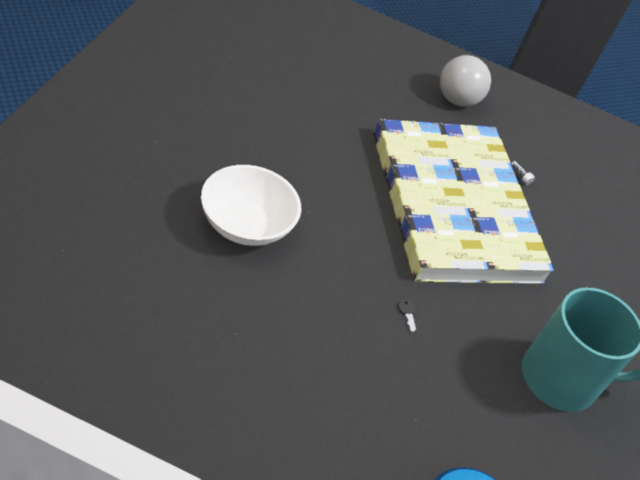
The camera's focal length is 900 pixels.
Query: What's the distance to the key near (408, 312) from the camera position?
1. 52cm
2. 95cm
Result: 2
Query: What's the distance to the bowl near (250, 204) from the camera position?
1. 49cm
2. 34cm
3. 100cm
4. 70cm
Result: 3
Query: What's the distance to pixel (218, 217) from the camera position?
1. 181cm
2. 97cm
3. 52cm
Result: 2
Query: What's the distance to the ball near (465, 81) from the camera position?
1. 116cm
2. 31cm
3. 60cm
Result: 1
